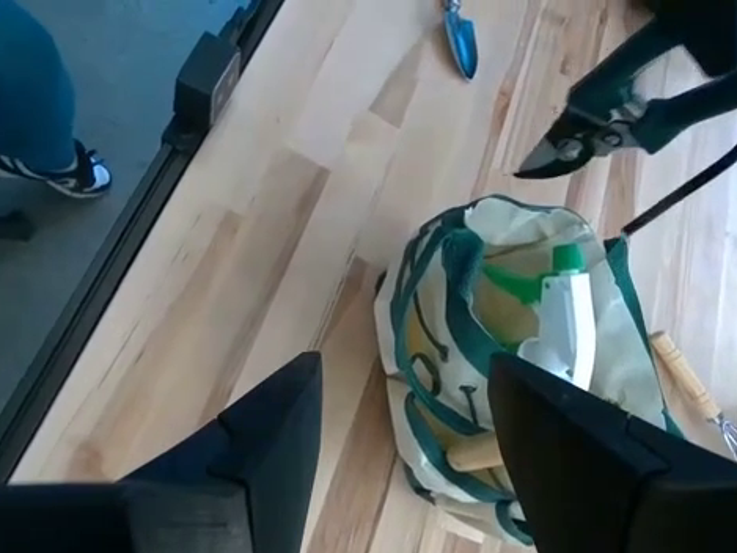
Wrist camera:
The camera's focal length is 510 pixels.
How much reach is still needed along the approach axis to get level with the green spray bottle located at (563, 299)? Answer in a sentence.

The remaining forward travel before the fingers are even with the green spray bottle located at (563, 299) is 15 centimetres.

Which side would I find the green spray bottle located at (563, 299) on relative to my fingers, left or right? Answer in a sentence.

The side of the gripper that the green spray bottle located at (563, 299) is on is the right.

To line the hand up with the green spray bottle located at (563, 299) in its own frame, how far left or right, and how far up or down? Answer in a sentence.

In the end effector's frame, pointing the fingers straight at the green spray bottle located at (563, 299) calls for a shift of 9 centimetres right and 5 centimetres down.

